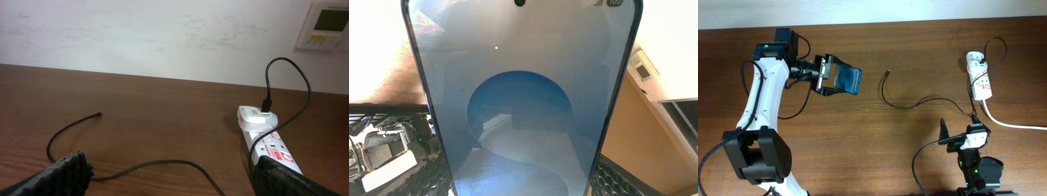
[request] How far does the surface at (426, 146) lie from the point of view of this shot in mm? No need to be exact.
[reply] 473 mm
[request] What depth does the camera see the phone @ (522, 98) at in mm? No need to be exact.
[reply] 72 mm
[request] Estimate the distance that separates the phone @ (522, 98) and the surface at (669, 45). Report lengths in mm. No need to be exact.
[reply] 661 mm
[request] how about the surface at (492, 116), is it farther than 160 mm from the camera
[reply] nope
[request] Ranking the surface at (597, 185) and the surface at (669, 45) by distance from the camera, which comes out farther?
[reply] the surface at (669, 45)
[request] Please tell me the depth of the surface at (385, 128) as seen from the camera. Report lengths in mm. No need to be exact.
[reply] 456 mm
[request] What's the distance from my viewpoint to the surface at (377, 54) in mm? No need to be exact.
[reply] 275 mm
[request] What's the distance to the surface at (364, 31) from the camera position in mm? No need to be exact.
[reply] 231 mm
